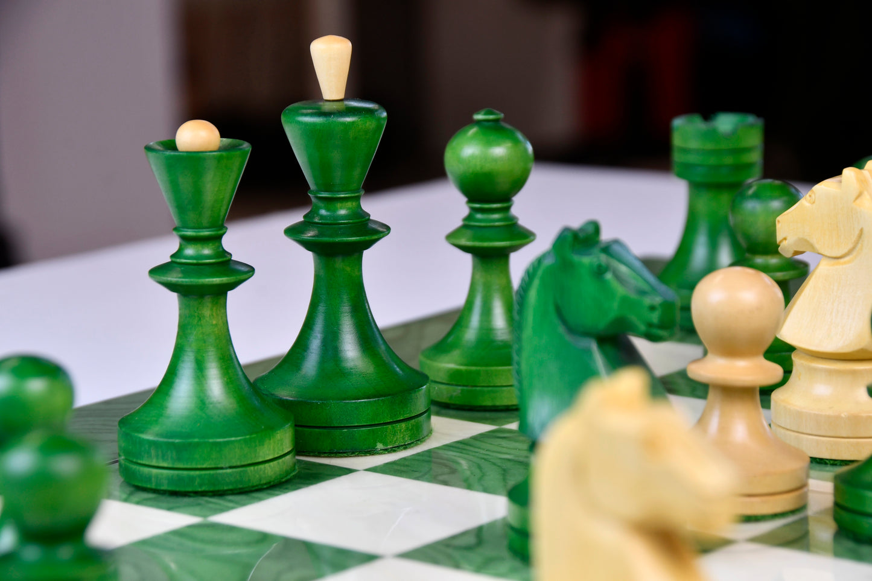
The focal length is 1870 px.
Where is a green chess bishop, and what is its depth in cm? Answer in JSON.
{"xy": [491, 248], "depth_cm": 46.7}
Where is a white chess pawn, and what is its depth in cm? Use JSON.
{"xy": [736, 387], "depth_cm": 39.1}
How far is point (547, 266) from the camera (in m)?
0.372
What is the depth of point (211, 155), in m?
0.395
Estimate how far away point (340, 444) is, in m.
0.430
